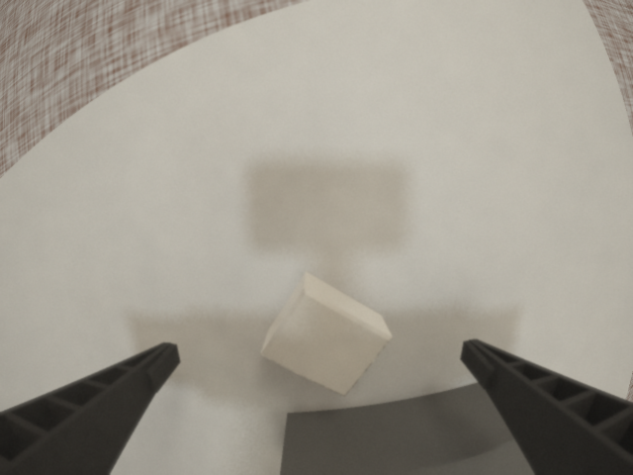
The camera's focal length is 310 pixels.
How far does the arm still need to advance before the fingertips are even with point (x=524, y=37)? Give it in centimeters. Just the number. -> 1.7
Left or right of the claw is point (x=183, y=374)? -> left
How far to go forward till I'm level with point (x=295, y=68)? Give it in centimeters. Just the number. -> 1.6
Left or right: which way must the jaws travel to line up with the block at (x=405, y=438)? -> right
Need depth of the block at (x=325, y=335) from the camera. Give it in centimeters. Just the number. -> 8.5
